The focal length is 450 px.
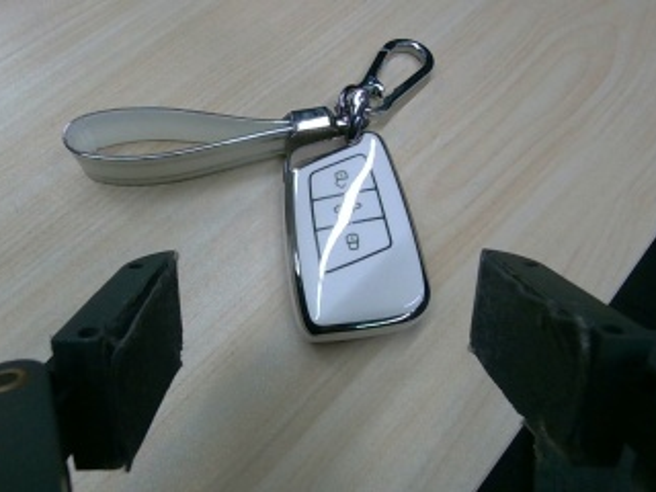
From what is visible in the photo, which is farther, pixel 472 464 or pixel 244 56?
pixel 244 56

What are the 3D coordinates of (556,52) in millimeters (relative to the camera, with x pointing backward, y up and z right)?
(-193, 81, 95)

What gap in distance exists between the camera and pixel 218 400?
4.94 inches

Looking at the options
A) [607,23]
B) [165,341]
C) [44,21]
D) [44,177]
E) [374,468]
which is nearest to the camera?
[165,341]

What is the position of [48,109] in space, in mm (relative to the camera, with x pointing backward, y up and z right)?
(-156, 51, -104)

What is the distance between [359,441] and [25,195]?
134 mm

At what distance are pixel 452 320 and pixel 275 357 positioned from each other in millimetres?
56

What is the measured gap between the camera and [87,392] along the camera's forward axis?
6.3cm

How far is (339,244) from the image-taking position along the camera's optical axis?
0.132 m

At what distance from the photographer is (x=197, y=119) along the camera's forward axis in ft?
0.487

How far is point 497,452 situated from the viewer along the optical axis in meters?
0.129

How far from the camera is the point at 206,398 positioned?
12.5cm

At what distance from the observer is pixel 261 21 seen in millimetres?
183

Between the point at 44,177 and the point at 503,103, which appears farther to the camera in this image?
the point at 503,103

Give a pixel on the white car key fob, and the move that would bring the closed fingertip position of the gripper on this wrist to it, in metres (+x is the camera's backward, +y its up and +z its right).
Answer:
(355, 236), offset (-0.019, 0.010, 0.007)

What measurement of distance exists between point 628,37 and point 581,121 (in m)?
0.056

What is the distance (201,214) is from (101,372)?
9.0cm

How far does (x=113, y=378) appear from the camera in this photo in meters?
0.063
